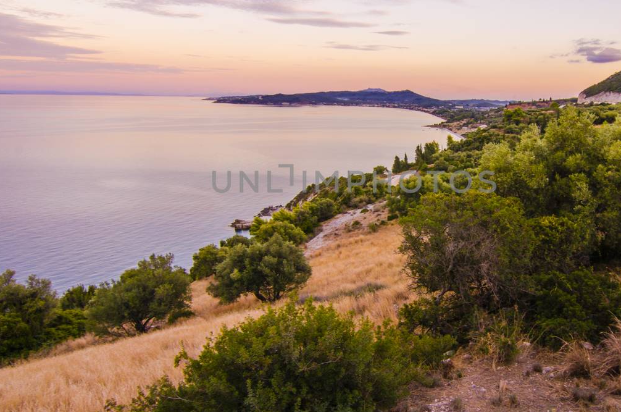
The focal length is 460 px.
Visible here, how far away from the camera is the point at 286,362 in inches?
161

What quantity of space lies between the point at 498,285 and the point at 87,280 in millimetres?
35713

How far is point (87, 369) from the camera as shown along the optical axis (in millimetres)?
9195

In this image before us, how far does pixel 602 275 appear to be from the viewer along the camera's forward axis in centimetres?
653

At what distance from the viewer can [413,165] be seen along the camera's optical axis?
200ft

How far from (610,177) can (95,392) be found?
30.5ft

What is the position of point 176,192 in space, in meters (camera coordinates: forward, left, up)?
(66.19, 18.52, 2.04)

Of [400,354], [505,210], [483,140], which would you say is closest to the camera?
[400,354]

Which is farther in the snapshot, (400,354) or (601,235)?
(601,235)

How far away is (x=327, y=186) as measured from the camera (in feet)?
186

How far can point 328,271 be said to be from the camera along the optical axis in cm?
2245

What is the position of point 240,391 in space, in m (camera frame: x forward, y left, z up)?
(4.01, 0.57, -1.55)

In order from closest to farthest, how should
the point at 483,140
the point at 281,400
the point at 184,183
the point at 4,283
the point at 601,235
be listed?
the point at 281,400 → the point at 601,235 → the point at 4,283 → the point at 483,140 → the point at 184,183

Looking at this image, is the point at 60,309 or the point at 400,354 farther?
the point at 60,309

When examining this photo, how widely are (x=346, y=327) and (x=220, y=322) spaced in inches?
365

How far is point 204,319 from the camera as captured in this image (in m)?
18.6

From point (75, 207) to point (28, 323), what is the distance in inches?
1491

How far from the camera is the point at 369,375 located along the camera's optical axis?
4256 mm

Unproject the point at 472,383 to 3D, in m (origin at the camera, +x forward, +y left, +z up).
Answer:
(4.77, -1.71, -1.85)

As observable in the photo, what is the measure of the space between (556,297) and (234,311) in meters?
15.8

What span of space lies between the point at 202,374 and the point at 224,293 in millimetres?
17009

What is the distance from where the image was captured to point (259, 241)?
84.7ft

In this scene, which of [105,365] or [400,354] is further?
[105,365]
